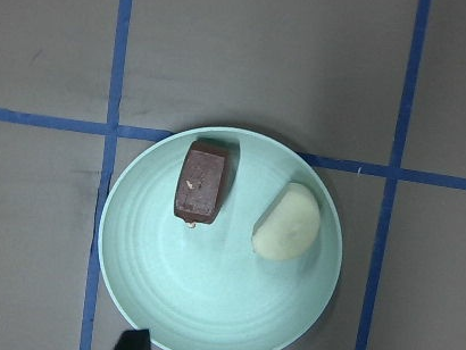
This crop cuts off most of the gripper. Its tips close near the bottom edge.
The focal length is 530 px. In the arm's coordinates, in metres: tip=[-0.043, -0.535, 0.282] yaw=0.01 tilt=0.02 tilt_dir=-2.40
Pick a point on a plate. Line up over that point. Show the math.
Plate: pixel (217, 303)
Where the gripper would land: (287, 184)
Gap right in the picture ~ -0.061 m
Gap up in the picture ~ -0.107 m
Picture right, in the arm's axes = (cos(yaw), sin(yaw)) = (cos(0.01), sin(0.01)) = (1.000, 0.010)
Picture up, in the arm's axes = (-sin(yaw), cos(yaw)) = (-0.010, 1.000)
Move = gap right * picture right + gap up * picture up = -0.061 * (1.000, 0.010) + (-0.107) * (-0.010, 1.000) = (-0.060, -0.108) m
New position = tip + move = (-0.043, -0.535) + (-0.060, -0.108) = (-0.103, -0.643) m
Distance to move = sqrt((-0.060)**2 + (-0.108)**2) = 0.124 m
Lined up to begin with (within 0.02 m)? 0.124 >= 0.02, so no
